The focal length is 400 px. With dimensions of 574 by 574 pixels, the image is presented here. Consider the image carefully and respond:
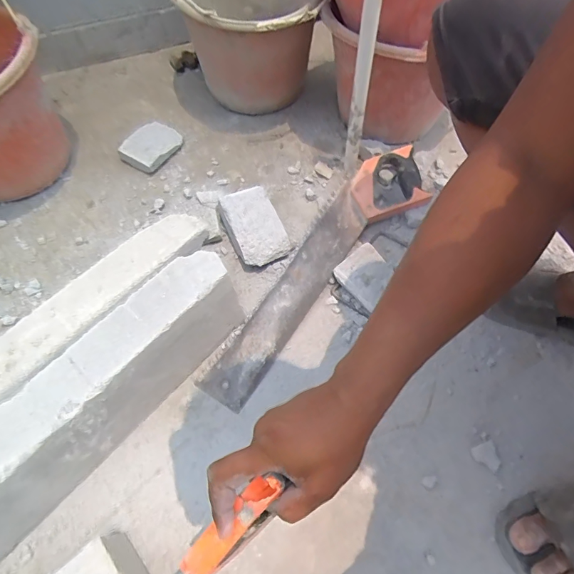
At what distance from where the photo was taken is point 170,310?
0.46 metres

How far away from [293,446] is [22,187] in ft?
2.23

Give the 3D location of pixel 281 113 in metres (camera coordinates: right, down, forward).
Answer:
(-0.011, -0.352, 0.807)

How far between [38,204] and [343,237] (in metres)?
0.54

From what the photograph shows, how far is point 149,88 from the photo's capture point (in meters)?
0.86

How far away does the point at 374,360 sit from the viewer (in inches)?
11.52

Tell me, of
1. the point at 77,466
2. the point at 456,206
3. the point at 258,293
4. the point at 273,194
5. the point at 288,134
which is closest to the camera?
the point at 456,206

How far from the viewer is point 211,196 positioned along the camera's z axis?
0.68 metres

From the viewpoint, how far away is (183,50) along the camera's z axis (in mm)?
884

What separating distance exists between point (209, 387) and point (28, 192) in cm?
49.7

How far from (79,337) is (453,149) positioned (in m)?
0.71

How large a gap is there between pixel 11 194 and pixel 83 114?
0.22 metres

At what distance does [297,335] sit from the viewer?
1.853ft

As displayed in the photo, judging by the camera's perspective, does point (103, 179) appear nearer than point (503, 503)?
No

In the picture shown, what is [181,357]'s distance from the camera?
0.50 metres

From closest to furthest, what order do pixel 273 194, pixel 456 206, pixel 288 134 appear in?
pixel 456 206 → pixel 273 194 → pixel 288 134

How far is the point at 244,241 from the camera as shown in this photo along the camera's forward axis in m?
0.61

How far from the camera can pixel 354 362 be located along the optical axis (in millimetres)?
310

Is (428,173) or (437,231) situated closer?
(437,231)

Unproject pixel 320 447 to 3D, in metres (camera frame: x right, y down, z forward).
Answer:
(0.023, 0.113, 0.281)

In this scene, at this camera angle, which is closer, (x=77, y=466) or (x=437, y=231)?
(x=437, y=231)

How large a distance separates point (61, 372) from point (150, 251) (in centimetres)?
17.4

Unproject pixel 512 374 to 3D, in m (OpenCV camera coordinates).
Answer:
(0.309, 0.119, 0.544)
